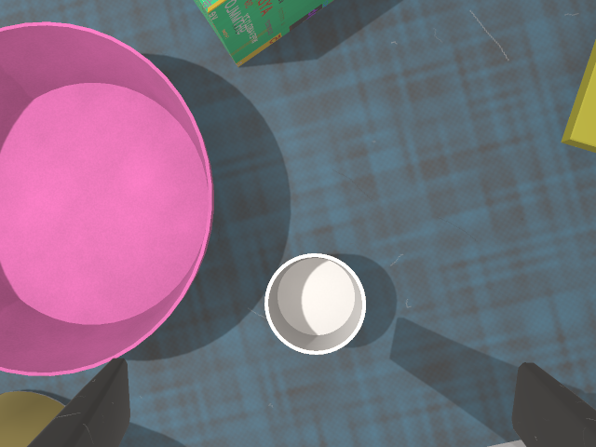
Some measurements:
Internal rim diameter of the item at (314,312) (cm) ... 3.6
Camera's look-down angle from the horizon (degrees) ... 87
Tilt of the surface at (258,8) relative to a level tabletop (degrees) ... 90
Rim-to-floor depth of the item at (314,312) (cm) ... 2.1
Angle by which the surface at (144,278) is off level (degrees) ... 0
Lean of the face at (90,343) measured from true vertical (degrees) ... 14
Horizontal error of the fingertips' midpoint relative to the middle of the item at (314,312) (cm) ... 0.6
